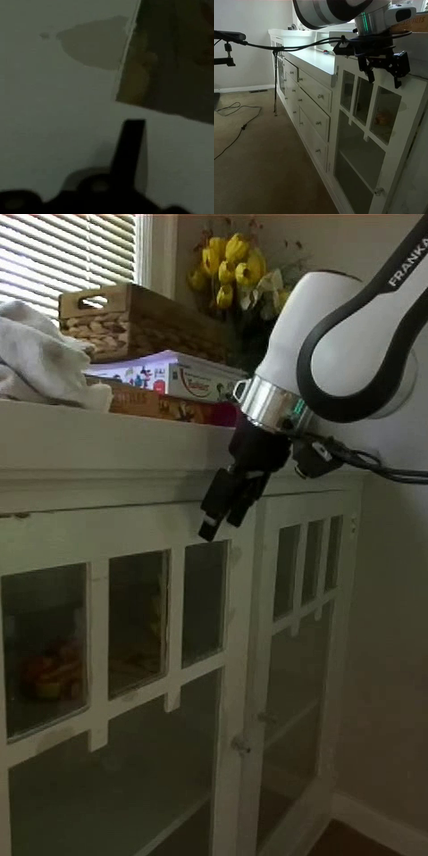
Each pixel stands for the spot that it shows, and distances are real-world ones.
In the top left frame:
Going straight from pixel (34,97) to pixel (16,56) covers 21 mm.
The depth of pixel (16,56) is 188 mm.
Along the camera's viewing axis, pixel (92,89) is 180 mm out.
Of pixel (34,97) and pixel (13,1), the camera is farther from pixel (13,1).
